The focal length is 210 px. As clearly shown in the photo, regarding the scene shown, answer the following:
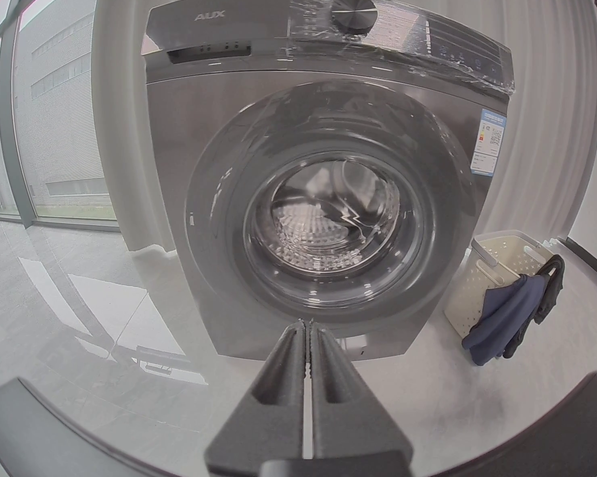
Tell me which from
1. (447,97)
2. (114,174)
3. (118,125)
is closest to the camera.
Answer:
(447,97)

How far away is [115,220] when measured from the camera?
1.195 meters

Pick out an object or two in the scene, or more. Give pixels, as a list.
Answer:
- large window (46, 98)

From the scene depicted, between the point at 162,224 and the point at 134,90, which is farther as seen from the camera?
the point at 162,224

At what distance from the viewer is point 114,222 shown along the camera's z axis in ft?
3.879

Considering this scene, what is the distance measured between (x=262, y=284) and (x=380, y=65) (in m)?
0.408

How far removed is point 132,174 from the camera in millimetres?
804

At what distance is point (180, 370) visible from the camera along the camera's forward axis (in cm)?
54.9

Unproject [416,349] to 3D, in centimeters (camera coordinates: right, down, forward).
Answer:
(40.2, 39.4, 62.9)

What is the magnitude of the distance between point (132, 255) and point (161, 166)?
3.288ft

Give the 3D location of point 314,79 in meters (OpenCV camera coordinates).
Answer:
(0.020, -0.199, 0.218)

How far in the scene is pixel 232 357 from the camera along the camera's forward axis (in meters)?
0.610

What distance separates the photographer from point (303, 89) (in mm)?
222

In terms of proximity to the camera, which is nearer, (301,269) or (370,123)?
(370,123)

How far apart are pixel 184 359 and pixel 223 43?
31.25 inches

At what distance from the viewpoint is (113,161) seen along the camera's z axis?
733mm

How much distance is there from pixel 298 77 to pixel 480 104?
286 millimetres

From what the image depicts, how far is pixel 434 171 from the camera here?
10.64 inches
